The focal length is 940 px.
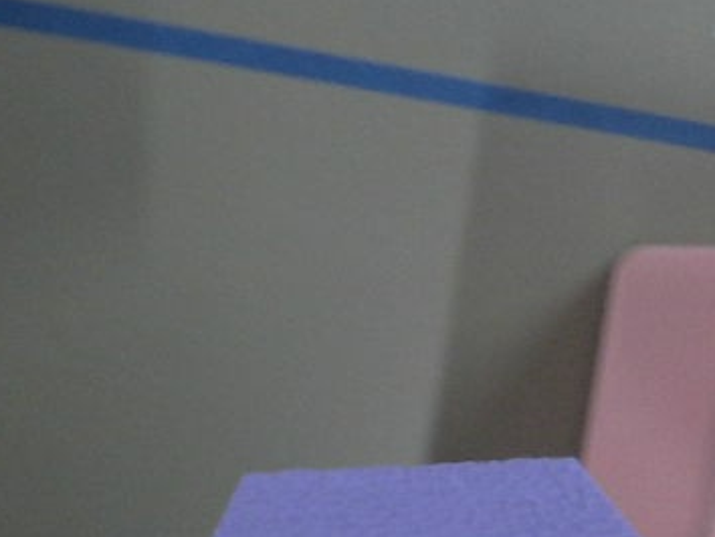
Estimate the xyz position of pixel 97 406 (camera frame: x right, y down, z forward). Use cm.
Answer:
(-8.8, 4.7, 31.8)

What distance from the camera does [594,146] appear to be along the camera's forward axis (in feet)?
1.117

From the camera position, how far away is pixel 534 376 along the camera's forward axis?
13.63 inches

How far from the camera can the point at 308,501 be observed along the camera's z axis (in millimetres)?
133

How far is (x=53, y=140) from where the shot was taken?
30.4 centimetres

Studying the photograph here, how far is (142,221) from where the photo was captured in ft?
1.026

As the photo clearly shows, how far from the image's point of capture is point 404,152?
1.073 feet

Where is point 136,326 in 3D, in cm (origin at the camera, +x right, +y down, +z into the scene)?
(-7.4, 1.9, 31.7)

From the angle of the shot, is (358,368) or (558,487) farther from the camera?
(358,368)

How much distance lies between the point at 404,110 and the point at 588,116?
6.8cm

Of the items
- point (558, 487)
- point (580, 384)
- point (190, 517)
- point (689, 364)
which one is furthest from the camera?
point (580, 384)

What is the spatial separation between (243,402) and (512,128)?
0.136 m

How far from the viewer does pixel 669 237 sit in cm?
35.0

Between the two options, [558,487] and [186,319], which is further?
[186,319]

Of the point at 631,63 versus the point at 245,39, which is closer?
the point at 245,39

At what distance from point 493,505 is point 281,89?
0.703 feet

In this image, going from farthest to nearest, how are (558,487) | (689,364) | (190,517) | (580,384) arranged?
(580,384), (190,517), (689,364), (558,487)

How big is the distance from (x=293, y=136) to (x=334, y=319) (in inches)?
2.58

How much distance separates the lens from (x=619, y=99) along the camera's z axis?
34.1 centimetres

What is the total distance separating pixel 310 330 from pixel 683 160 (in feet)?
0.501

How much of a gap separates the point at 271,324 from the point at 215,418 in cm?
3.8

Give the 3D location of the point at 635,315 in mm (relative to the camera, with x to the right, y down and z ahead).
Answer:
(99, 17, 334)

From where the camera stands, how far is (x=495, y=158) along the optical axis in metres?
0.334
